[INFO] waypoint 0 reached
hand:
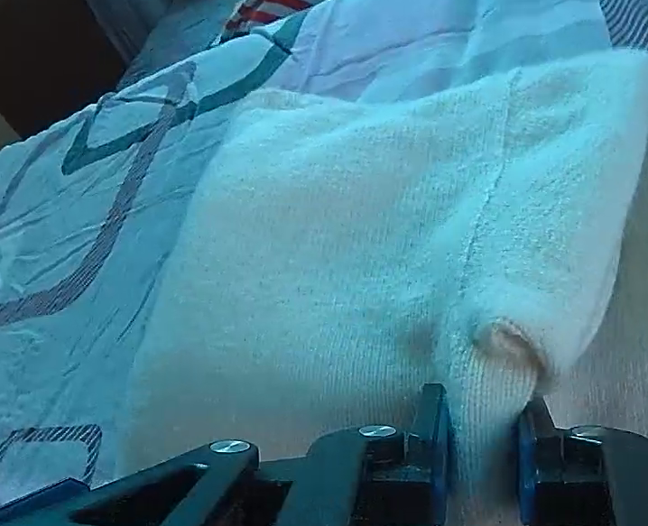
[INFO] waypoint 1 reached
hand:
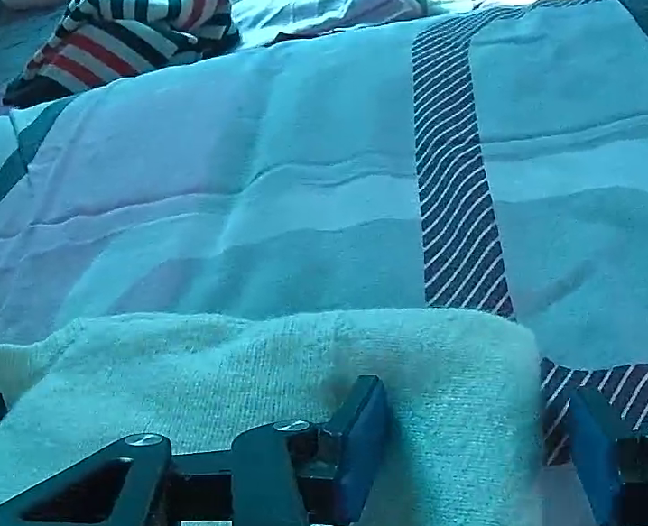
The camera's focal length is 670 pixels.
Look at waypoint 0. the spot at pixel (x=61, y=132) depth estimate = 25.2 inches
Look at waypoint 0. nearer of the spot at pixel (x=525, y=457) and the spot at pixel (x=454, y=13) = the spot at pixel (x=525, y=457)
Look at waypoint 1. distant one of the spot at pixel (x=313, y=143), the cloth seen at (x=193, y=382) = the spot at pixel (x=313, y=143)
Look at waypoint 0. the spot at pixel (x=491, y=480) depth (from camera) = 4.6 inches
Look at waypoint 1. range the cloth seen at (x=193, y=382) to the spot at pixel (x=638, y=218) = 5.6 inches
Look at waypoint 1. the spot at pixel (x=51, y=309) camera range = 9.8 inches
